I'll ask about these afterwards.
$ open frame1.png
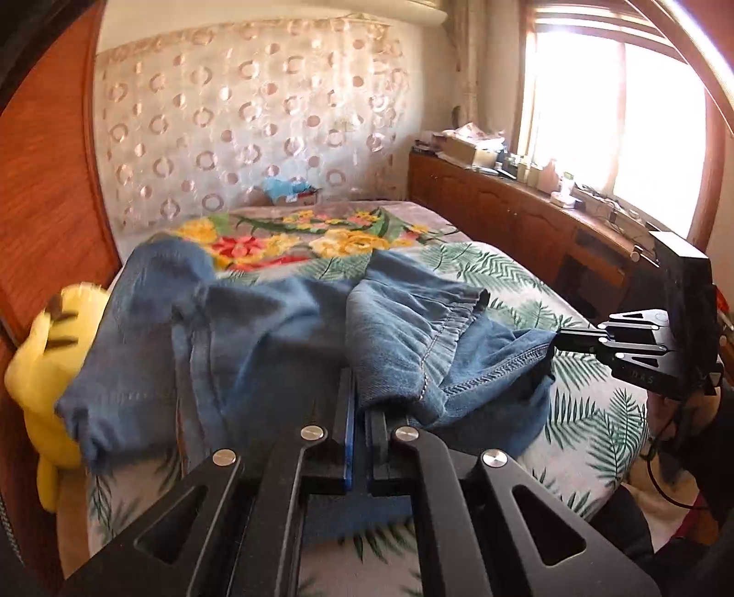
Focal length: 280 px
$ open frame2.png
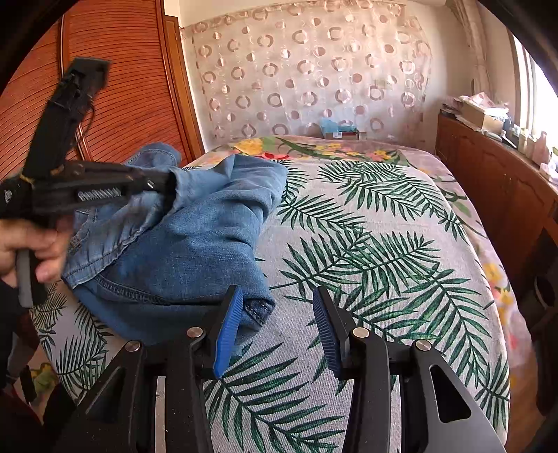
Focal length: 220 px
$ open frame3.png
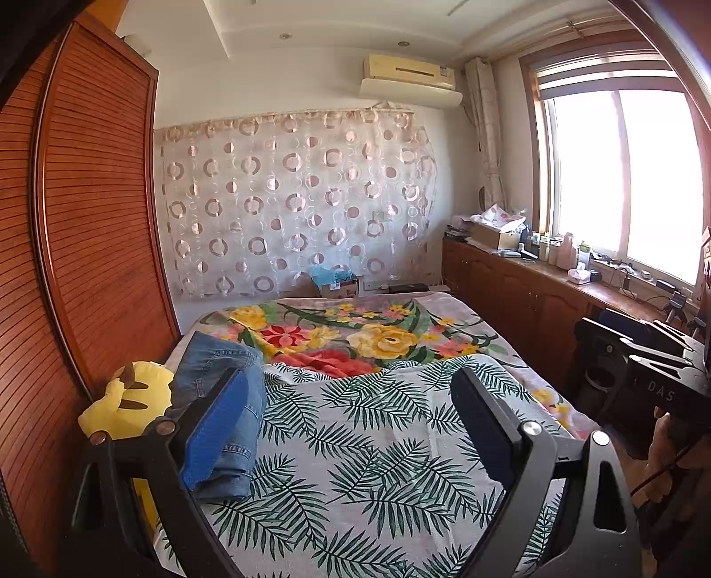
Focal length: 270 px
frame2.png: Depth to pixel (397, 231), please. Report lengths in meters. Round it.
0.2 meters

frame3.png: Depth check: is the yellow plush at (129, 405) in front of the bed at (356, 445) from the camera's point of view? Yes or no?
no

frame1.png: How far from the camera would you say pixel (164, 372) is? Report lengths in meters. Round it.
0.2 meters

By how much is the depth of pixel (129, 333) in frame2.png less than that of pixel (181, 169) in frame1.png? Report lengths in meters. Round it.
1.3 meters

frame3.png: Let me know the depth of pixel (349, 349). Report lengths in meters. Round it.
1.1 meters

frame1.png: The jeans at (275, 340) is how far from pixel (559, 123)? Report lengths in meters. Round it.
2.1 meters

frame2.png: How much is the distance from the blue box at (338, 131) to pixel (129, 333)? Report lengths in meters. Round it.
1.9 meters

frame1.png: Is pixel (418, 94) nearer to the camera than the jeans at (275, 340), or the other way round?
the jeans at (275, 340)

